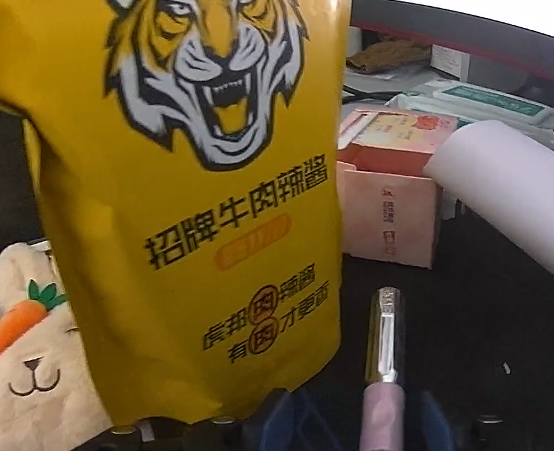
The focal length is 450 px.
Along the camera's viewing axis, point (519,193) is 15.5 centimeters out.
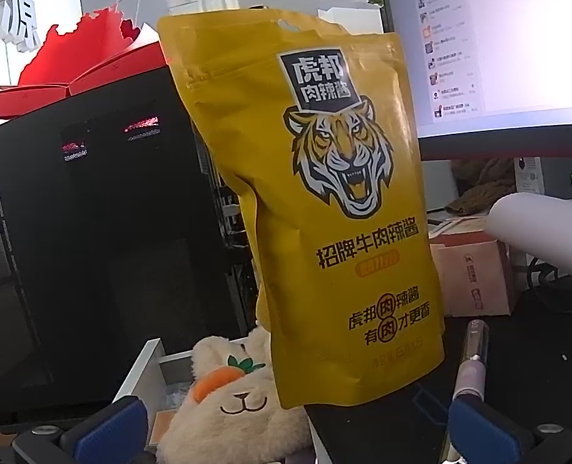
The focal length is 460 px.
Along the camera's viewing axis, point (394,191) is 24.8 centimeters out.
